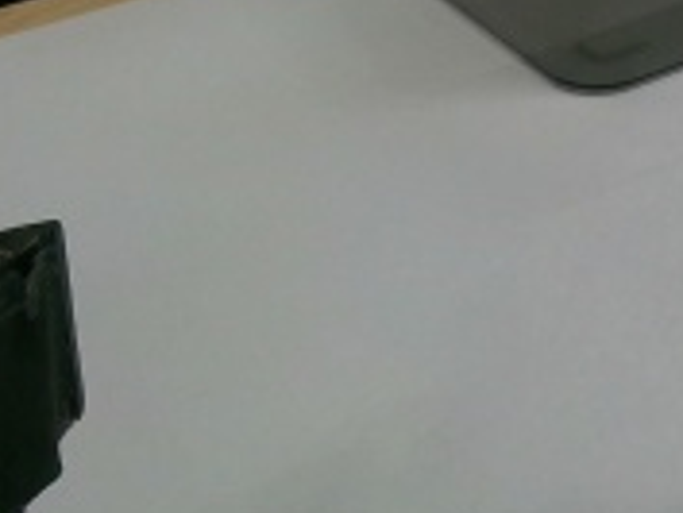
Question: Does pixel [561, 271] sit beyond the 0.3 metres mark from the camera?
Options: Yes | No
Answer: No

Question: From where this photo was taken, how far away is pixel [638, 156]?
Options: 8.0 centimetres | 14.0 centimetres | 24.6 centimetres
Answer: 24.6 centimetres

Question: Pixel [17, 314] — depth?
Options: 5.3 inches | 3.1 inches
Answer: 3.1 inches

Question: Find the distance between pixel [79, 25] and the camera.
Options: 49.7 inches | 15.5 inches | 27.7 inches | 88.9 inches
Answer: 15.5 inches

